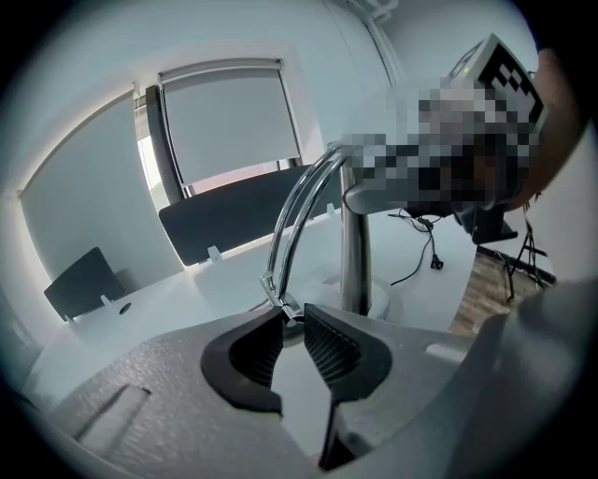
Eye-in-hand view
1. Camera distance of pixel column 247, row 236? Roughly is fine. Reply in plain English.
Pixel column 247, row 236 has a depth from the camera of 54 cm.
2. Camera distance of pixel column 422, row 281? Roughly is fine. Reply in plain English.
Pixel column 422, row 281 has a depth from the camera of 22 cm.
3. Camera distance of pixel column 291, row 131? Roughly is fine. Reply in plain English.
Pixel column 291, row 131 has a depth from the camera of 75 cm.
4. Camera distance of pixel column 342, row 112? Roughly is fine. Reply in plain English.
Pixel column 342, row 112 has a depth from the camera of 65 cm.
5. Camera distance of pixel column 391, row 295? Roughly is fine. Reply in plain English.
Pixel column 391, row 295 has a depth from the camera of 20 cm.
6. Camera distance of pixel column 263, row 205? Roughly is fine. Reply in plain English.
Pixel column 263, row 205 has a depth from the camera of 53 cm.
